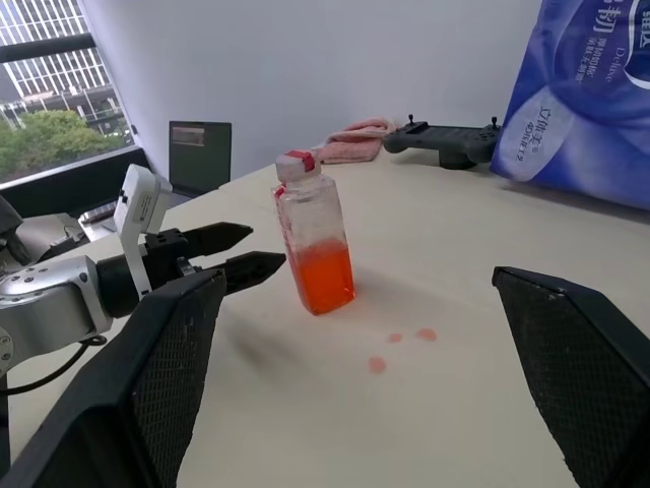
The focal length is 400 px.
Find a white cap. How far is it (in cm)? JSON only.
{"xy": [297, 165], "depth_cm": 33.4}
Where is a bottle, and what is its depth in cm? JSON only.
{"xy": [308, 202], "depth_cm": 34.5}
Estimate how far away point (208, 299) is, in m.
0.091
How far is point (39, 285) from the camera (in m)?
0.266
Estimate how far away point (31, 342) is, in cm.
25.8
